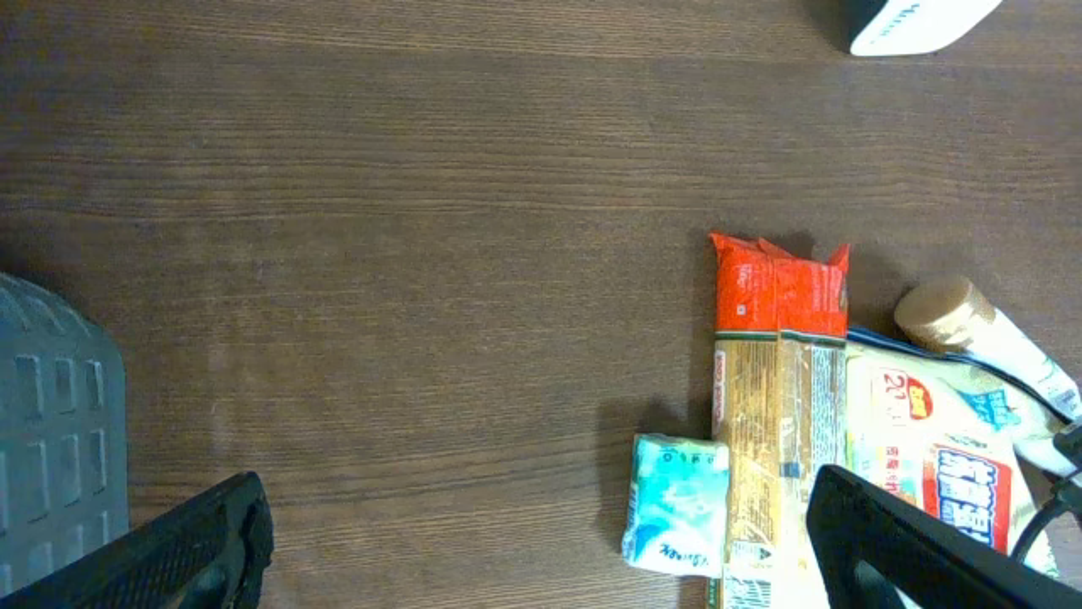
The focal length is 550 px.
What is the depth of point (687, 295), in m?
0.36
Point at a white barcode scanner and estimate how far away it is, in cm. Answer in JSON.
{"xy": [896, 26], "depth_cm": 36.9}
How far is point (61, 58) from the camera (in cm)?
30.9
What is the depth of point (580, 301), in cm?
34.6
